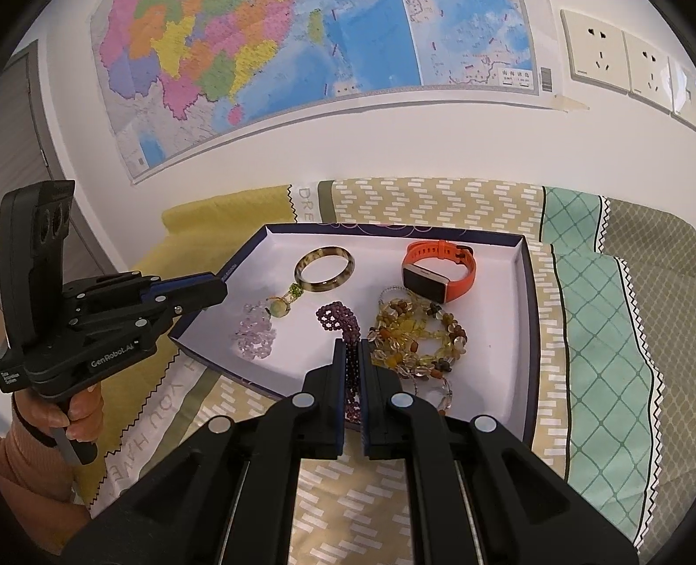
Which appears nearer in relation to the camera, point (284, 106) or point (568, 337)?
point (568, 337)

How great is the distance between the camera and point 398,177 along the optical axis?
32.2 centimetres

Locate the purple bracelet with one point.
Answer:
(343, 325)

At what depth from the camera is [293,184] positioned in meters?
0.381

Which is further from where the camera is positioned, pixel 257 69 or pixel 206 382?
pixel 257 69

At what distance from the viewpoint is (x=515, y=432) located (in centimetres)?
11.6

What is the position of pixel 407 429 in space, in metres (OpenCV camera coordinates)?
(0.017, 0.043, 0.070)

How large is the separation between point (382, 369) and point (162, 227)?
80.7 centimetres

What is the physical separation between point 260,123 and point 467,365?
398 millimetres

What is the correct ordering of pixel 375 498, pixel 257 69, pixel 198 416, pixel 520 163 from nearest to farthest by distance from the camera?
pixel 375 498 < pixel 198 416 < pixel 520 163 < pixel 257 69

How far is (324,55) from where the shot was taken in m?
0.238

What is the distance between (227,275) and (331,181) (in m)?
0.187

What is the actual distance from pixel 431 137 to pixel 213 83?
0.343 metres

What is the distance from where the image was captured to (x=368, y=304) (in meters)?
0.231

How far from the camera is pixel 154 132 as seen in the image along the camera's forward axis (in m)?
0.406

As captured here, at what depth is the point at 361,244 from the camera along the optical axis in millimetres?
284

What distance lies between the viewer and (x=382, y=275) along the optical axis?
252 millimetres

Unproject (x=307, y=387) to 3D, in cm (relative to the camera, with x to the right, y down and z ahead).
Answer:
(-1.4, 3.6, 8.8)
